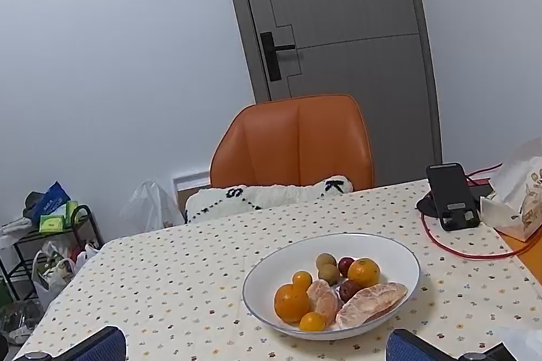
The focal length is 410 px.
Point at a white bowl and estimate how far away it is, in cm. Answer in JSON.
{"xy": [395, 258], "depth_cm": 47.9}
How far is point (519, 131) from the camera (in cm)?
114.1
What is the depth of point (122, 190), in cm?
210.1
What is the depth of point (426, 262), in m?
0.504
